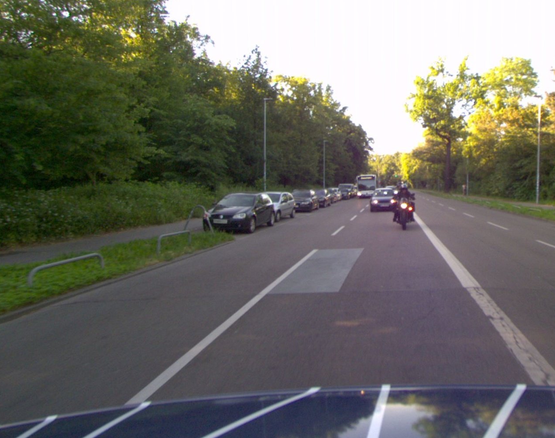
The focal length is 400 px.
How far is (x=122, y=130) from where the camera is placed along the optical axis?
43.4ft

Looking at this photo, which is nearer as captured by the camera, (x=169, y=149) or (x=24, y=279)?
(x=24, y=279)

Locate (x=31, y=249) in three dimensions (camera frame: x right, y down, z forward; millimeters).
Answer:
(-6202, 710, 13059)

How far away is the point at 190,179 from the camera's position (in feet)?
88.7

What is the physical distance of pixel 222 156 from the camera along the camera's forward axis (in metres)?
27.5

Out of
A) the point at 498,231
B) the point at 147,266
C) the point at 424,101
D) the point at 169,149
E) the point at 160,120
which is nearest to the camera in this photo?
the point at 147,266

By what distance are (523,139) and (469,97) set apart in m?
21.1

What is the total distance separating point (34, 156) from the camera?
12171mm

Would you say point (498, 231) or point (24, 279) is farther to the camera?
point (498, 231)

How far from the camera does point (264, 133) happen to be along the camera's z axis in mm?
39906

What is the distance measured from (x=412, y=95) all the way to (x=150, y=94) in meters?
46.5

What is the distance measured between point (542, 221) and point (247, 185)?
21496 mm

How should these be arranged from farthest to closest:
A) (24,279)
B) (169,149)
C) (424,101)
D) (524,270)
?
(424,101) → (169,149) → (24,279) → (524,270)

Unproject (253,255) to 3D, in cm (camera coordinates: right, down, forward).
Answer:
(-43, 92, 1093)

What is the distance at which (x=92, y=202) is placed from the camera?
17.1 metres

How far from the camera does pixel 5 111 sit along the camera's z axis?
36.2 ft

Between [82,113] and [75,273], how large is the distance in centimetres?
479

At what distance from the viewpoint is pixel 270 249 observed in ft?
39.3

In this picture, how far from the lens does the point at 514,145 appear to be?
101 feet

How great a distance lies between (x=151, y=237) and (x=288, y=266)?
7.91 meters

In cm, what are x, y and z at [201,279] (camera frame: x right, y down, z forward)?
(-130, 114, 854)

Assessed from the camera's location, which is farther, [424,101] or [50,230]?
[424,101]

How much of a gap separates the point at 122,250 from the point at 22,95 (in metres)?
4.49
